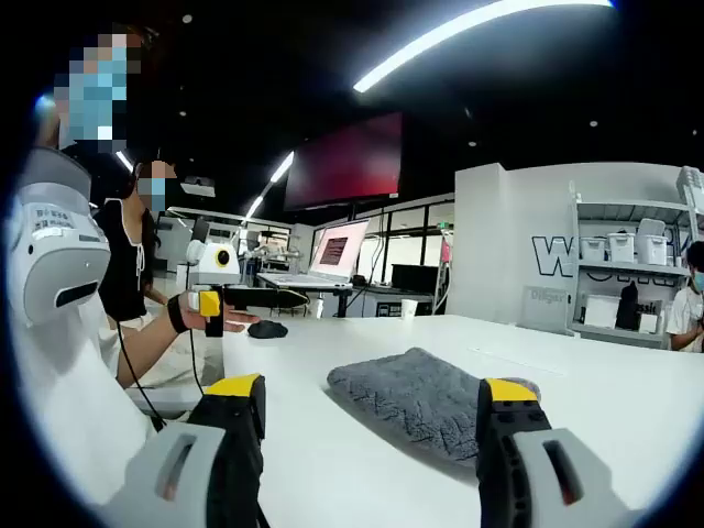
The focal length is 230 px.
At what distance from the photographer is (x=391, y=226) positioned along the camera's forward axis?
16.341 feet

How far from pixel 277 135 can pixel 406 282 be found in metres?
3.136

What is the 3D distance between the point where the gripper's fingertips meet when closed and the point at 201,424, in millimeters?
101

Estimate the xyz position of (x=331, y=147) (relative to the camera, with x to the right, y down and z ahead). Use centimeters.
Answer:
(-14.0, -53.6, 86.7)

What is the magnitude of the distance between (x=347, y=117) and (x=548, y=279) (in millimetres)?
2979

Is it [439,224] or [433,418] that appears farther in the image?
[439,224]

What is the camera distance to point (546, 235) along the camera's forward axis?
81.15 inches

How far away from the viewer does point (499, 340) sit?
0.677 metres

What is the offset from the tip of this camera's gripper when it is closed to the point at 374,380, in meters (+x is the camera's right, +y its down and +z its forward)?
(0.001, 0.077, 0.144)

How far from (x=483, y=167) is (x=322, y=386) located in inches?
126.13

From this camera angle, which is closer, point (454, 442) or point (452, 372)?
point (454, 442)

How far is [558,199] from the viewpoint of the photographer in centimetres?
191.0

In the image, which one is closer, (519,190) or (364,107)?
(364,107)

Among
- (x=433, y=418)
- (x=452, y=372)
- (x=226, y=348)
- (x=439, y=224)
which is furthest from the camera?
(x=439, y=224)

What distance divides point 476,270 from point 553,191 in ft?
4.748

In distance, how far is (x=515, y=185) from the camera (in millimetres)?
2372

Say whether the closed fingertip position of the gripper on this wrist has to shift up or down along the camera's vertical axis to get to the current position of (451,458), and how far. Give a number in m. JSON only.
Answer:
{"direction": "down", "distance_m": 0.109}

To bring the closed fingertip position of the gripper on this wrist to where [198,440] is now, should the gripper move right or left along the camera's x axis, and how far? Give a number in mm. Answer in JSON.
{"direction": "left", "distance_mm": 69}

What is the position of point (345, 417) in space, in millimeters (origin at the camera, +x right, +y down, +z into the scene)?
(-22, 169, 237)

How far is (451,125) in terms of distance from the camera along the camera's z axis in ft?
6.922

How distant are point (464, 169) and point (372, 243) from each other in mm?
2940

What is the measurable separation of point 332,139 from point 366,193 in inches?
14.60

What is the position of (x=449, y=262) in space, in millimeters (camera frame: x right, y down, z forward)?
(1110, -168, 2914)

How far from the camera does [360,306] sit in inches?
100.92

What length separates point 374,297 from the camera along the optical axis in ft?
7.971

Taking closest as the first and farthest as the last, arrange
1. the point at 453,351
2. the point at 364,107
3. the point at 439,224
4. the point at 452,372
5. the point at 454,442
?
the point at 454,442 → the point at 452,372 → the point at 453,351 → the point at 364,107 → the point at 439,224

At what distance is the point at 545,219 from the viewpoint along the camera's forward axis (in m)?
2.068
